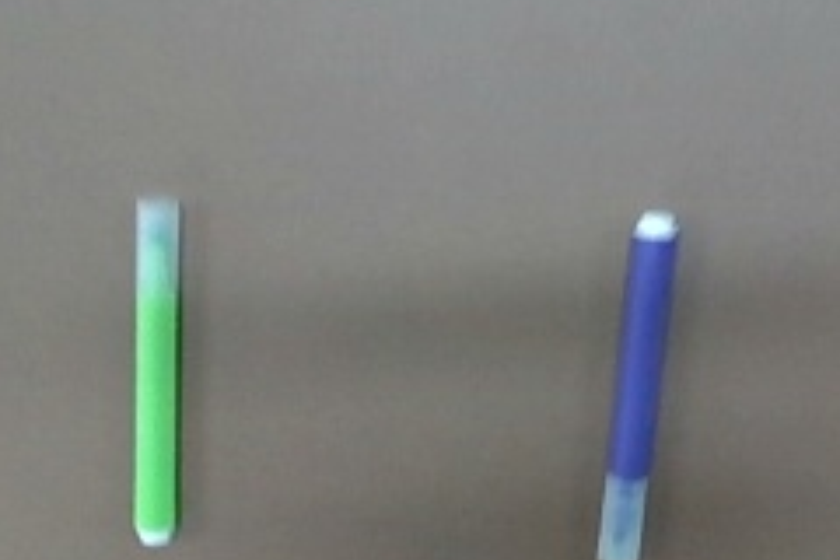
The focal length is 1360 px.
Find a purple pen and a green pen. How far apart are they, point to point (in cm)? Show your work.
Purple pen: pixel (649, 285), depth ≈ 47.4 cm
Green pen: pixel (159, 215), depth ≈ 48.6 cm
Difference across the image ≈ 17.6 cm
Depth difference = 48.6 - 47.4 = 1.2 cm
Distance = √(difference across the image² + depth difference²) = √(17.6² + 1.2²) = 17.6 cm
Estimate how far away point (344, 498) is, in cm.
51.5
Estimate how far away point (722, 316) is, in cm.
48.2
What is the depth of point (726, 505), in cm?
50.2
